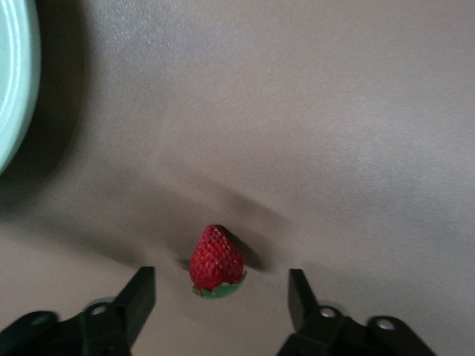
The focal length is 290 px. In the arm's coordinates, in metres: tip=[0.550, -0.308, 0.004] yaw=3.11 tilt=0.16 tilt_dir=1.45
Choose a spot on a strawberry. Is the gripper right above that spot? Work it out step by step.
Strawberry: at (216, 261)
Spot straight below the gripper: (221, 289)
Offset right in the image ~ -0.002 m
Offset up in the image ~ 0.024 m
Image right, in the arm's axes = (cos(yaw), sin(yaw)) = (cos(3.11), sin(3.11)) = (-1.000, 0.032)
Image up, in the arm's axes = (-sin(yaw), cos(yaw)) = (-0.032, -1.000)
Move = offset right * image right + offset up * image up = -0.002 * (-1.000, 0.032) + 0.024 * (-0.032, -1.000) = (0.001, -0.024) m
New position = tip + move = (0.550, -0.308) + (0.001, -0.024) = (0.551, -0.332) m
Length of the move = sqrt(0.001**2 + (-0.024)**2) = 0.024 m
Lined up (within 0.02 m)? 0.024 >= 0.02, so no
